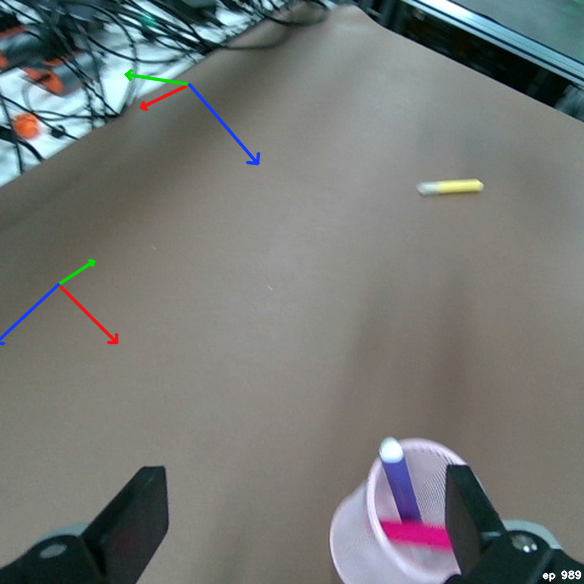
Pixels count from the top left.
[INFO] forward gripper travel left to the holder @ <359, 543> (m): 0.151
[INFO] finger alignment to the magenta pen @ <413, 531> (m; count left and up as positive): -0.063, -0.115
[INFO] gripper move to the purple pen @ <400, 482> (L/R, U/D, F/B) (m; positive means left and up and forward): -0.054, -0.080, 0.155
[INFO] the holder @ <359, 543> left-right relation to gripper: right
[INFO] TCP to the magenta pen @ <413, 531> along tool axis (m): 0.154
